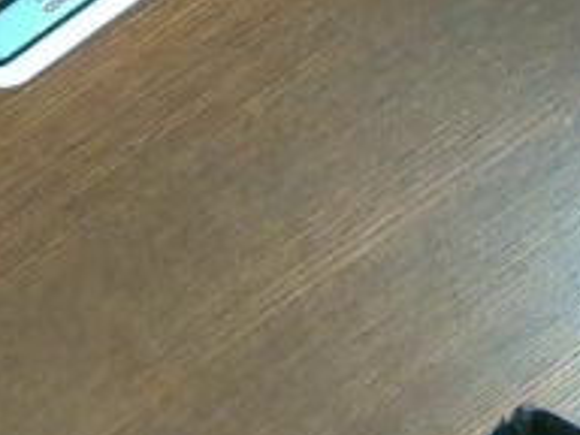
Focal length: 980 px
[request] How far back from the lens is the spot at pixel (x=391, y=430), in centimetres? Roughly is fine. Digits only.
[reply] 33
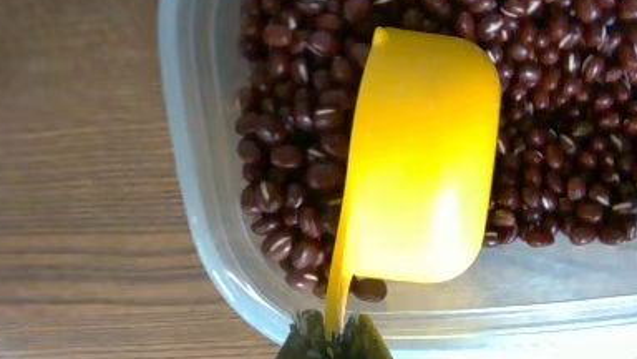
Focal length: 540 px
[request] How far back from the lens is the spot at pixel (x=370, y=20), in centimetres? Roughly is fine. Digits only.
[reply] 14
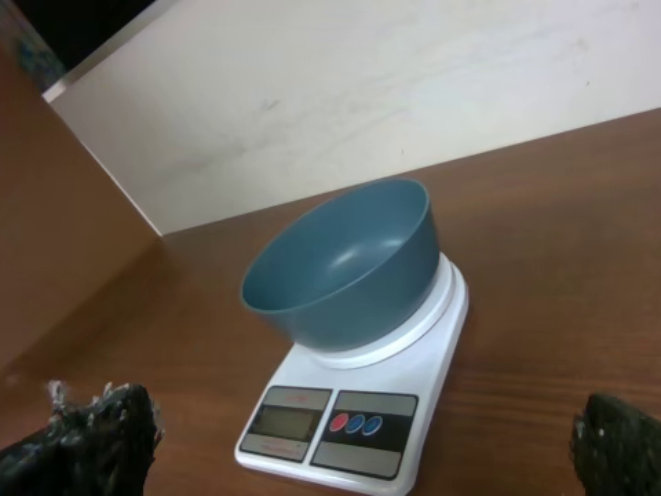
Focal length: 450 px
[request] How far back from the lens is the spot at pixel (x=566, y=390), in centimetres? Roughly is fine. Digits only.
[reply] 26
